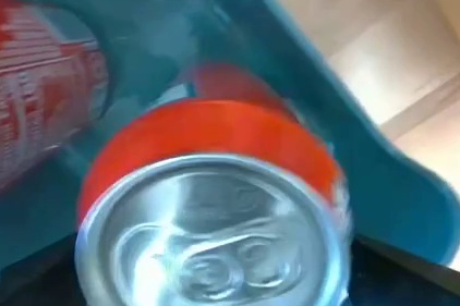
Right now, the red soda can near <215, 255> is 1.3 inches from the gripper tips.
